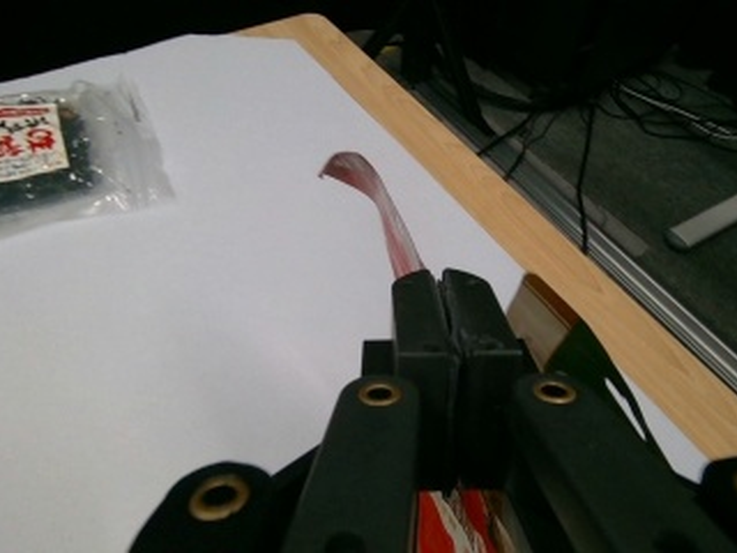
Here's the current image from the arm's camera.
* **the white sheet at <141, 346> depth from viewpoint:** 371 mm
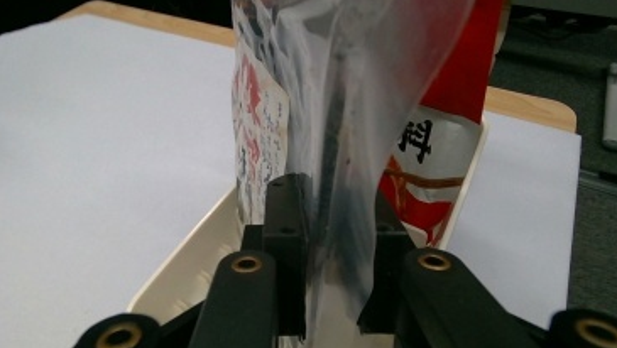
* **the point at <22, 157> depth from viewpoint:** 364 mm
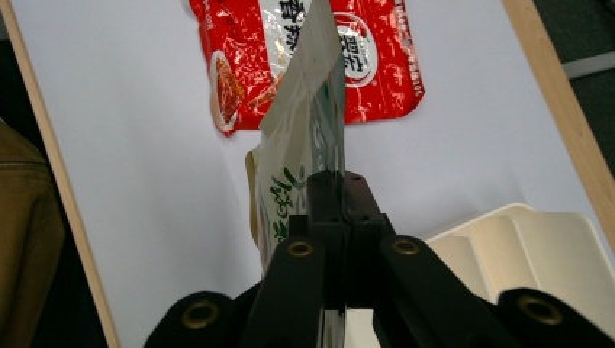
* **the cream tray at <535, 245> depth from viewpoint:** 291 mm
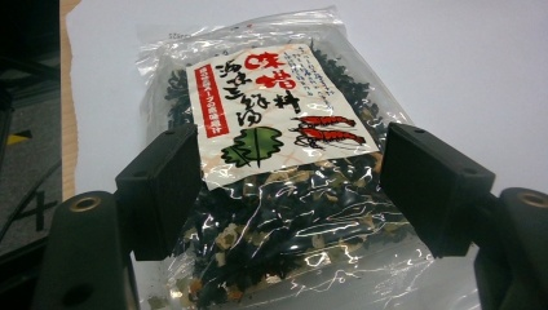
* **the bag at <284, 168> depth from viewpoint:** 147 mm
